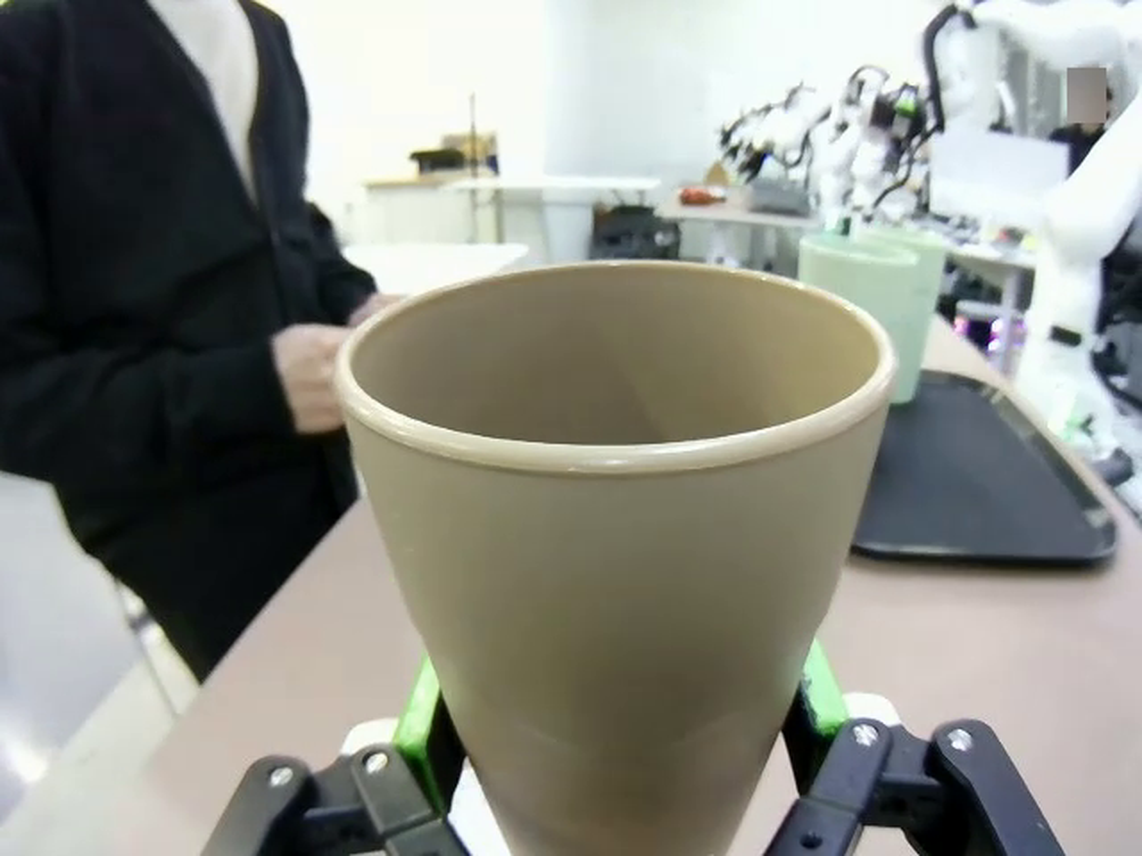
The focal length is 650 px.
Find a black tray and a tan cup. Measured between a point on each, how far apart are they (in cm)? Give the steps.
Black tray: at (969, 485), depth ≈ 43.2 cm
Tan cup: at (632, 503), depth ≈ 6.0 cm
Gap across the image ≈ 30.0 cm
Depth gap = 43.2 − 6.0 = 37.2 cm
Distance = √(gap across the image² + depth gap²) = √(30.0² + 37.2²) = 47.8 cm
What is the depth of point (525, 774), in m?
0.093
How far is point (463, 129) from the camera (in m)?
4.365
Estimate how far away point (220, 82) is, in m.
0.444
